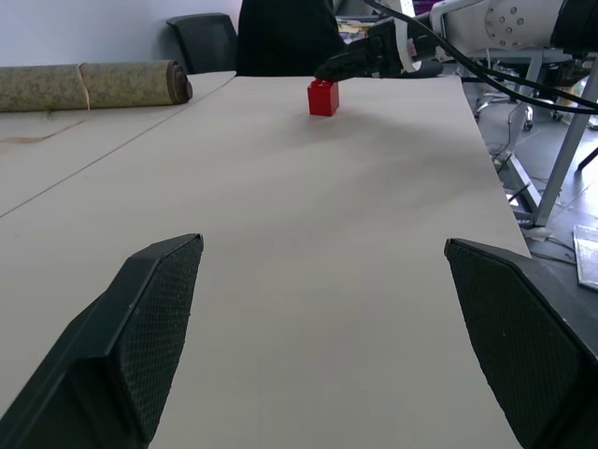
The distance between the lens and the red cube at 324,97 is 49.3 cm.
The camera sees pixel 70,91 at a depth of 59.4 cm.
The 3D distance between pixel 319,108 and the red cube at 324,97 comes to 1.7 cm.
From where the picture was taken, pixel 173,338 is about 7.8 cm away.
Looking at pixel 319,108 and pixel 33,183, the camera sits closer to pixel 33,183.
